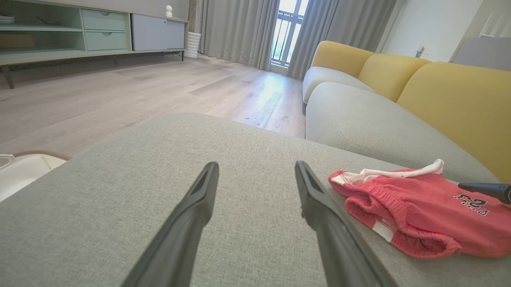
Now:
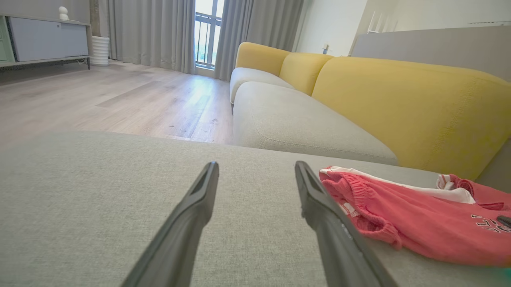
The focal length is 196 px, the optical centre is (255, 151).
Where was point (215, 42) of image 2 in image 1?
[293, 40]
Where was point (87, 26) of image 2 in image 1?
[185, 23]
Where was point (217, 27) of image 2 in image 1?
[297, 25]
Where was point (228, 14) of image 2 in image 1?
[310, 12]
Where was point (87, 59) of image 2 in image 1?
[181, 51]
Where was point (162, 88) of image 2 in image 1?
[240, 82]
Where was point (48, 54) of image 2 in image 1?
[155, 46]
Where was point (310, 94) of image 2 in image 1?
[395, 100]
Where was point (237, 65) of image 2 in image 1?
[313, 64]
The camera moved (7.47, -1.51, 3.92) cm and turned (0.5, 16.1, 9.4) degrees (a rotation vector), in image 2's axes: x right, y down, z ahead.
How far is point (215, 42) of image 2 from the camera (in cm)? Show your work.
Same point in image 1: (293, 40)
Lens distortion: small
Corrected for the turn = (293, 40) rotated by (-0.5, -16.1, -9.4) degrees = (219, 42)
Disparity in x = 219 - 215 = 4 px, too small to triangulate
Depth by eye ~ 335.0 cm
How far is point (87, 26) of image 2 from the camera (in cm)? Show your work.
Same point in image 1: (185, 23)
Lens distortion: too large to triangulate
Depth by eye ~ 203.1 cm
